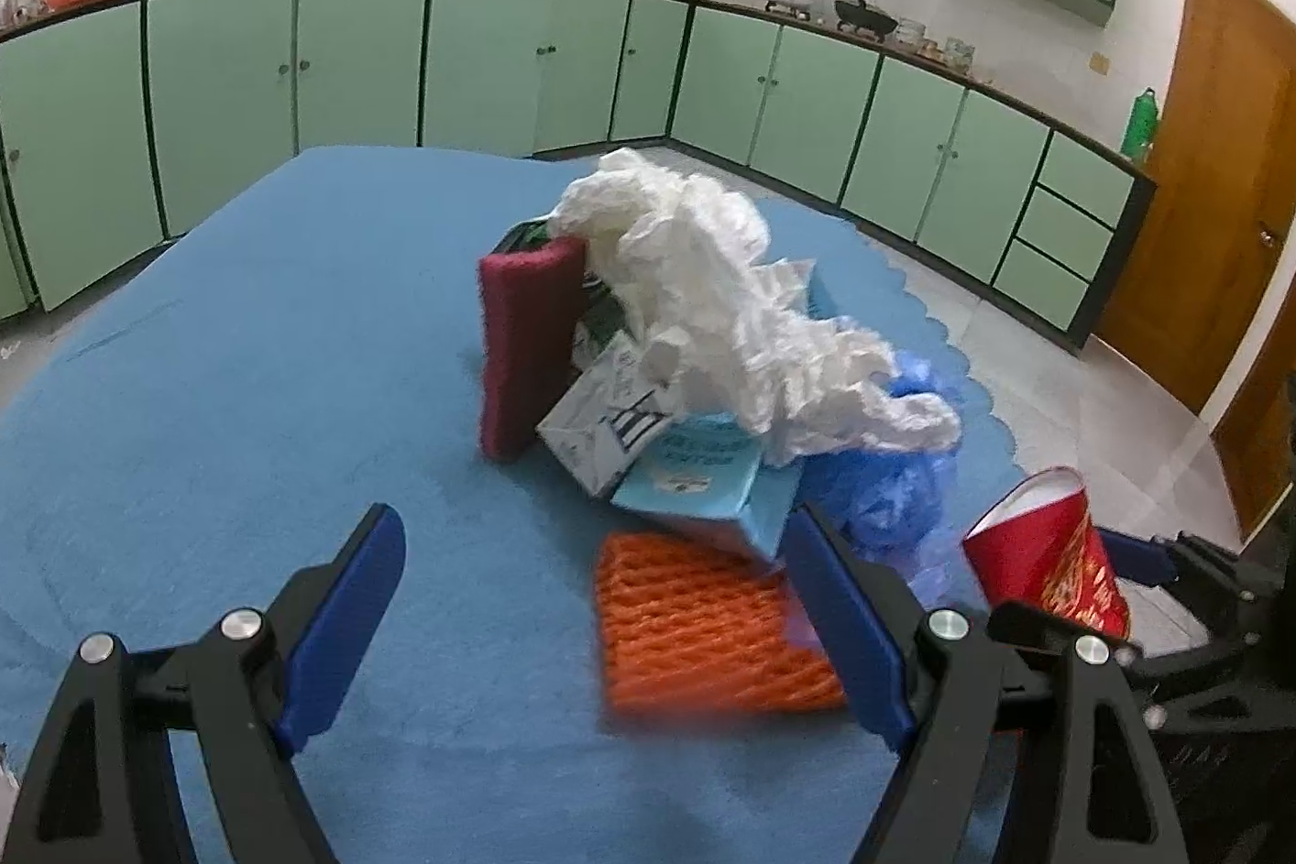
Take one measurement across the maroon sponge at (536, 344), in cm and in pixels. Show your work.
True size ~ 8.2 cm
Opposite edges: (535, 220), (537, 424)
Size in the image = sqrt((537 - 535)**2 + (424 - 220)**2) = 204 px
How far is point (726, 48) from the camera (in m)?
2.144
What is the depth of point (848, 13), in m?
1.864
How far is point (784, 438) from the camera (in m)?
0.168
